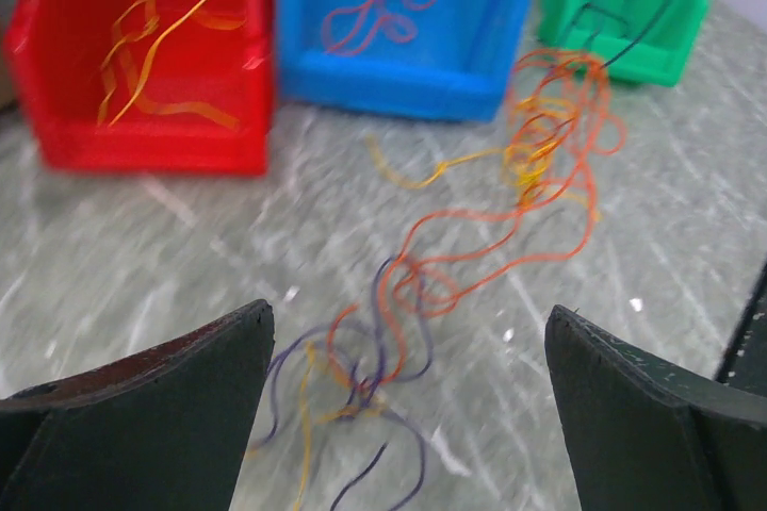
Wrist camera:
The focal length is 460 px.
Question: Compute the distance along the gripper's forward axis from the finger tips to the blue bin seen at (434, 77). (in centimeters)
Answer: 21

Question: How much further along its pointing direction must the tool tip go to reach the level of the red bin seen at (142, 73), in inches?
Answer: 9

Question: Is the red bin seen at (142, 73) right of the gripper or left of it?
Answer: left

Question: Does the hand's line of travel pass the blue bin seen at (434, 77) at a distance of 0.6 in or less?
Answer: No

